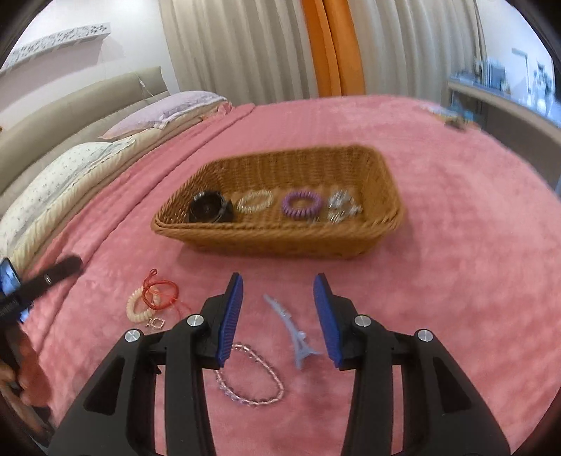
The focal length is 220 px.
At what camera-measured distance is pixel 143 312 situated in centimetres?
20.1

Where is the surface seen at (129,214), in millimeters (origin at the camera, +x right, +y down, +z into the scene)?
(-350, -31, 417)

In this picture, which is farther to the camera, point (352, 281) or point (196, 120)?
point (196, 120)

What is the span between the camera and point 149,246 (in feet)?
1.001

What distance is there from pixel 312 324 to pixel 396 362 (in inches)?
4.47

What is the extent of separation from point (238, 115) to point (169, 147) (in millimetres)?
440

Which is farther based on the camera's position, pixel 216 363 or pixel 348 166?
pixel 348 166

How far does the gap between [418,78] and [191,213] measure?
2.111 metres

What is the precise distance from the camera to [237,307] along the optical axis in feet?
0.335

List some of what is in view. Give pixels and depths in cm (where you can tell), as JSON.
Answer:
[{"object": "purple tie", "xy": [301, 203]}, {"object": "pale blue hair clip", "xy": [292, 330], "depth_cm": 16.6}, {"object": "beaded bracelet", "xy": [251, 375]}, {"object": "basket", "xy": [281, 242]}]

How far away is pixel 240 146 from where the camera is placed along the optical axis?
0.596 m

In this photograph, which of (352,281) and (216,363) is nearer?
(216,363)

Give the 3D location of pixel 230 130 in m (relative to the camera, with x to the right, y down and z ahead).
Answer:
(-0.197, -0.395, 0.800)

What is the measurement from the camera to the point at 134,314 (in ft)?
0.670

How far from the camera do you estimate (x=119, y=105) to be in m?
0.980

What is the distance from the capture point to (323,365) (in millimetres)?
142

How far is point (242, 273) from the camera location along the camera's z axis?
0.233 meters

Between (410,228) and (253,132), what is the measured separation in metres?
0.626
